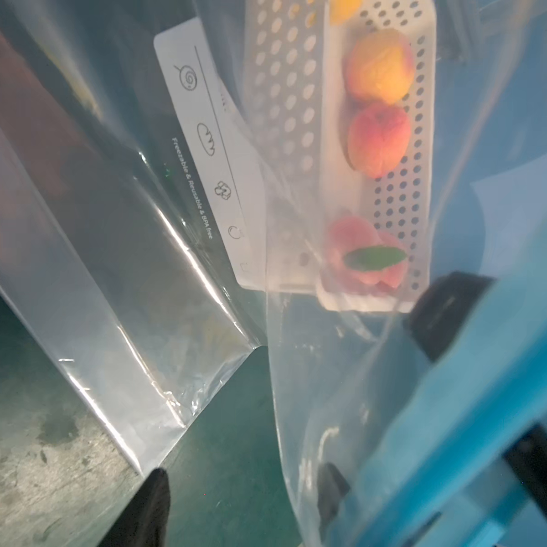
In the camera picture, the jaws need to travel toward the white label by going up.
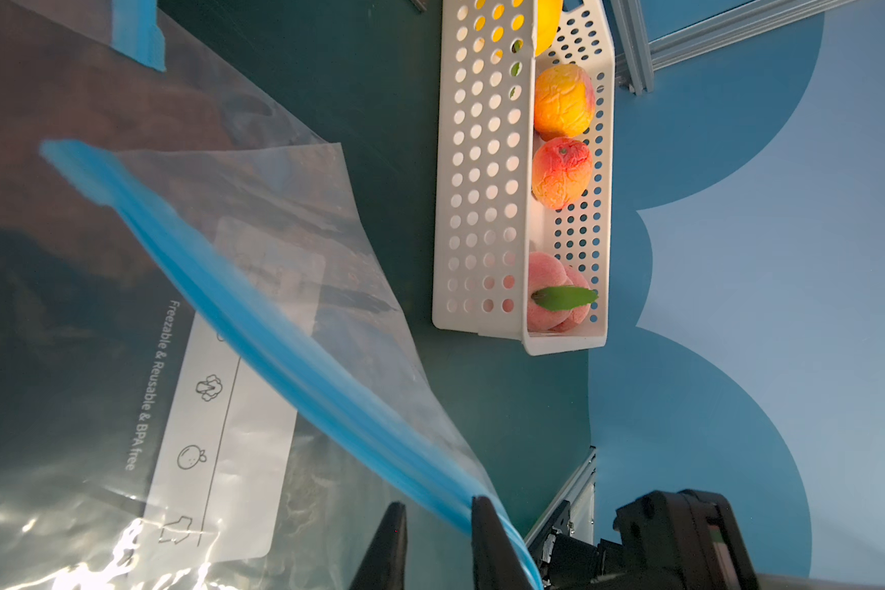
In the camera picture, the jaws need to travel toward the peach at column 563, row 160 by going up.
